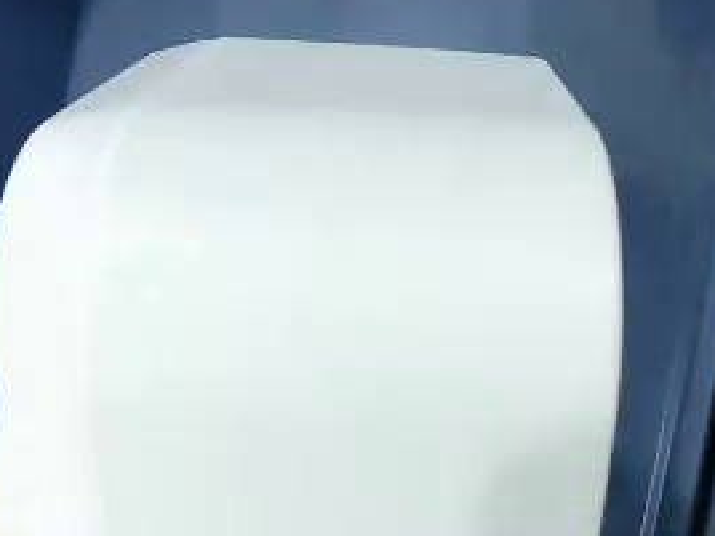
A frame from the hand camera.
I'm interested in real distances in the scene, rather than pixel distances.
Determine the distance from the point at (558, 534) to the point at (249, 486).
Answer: 2.4 cm
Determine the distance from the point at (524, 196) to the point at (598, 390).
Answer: 1.5 cm
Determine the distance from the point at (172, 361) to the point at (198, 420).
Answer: 0.5 cm
